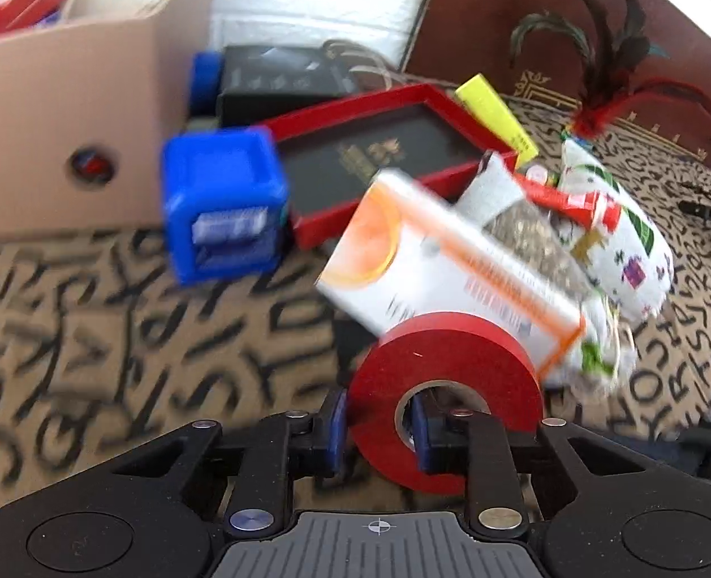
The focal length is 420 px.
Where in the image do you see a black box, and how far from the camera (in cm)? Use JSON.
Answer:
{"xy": [280, 80], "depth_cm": 26.7}

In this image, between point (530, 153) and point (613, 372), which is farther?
point (530, 153)

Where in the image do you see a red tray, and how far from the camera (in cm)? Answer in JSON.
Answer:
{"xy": [392, 155], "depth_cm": 25.1}

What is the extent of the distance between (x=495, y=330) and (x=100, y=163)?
0.626 feet

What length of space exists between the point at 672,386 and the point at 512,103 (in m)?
0.377

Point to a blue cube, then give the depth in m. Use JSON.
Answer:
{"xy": [223, 211], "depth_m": 0.174}

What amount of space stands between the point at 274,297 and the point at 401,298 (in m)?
0.064

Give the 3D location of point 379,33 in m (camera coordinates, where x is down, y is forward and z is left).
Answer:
(-0.298, 0.428, -0.025)

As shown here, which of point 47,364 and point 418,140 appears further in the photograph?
point 418,140

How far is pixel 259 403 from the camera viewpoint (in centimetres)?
17.4

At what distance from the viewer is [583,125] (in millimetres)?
402

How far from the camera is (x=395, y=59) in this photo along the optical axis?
458mm

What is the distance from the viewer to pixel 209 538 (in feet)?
0.181

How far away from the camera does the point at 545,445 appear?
0.275ft

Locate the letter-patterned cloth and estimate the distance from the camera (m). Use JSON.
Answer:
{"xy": [76, 334], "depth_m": 0.169}

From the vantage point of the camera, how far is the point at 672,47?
0.434 metres

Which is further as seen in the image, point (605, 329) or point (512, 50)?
point (512, 50)

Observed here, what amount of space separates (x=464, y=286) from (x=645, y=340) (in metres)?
0.193

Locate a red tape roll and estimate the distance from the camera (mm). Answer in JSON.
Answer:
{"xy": [443, 369], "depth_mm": 138}

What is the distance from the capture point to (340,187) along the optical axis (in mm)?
234

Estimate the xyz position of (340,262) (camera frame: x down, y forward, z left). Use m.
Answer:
(-0.013, 0.202, 0.007)

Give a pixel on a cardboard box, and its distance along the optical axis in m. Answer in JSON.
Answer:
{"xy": [47, 97], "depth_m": 0.134}

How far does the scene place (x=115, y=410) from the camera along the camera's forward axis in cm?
15.4
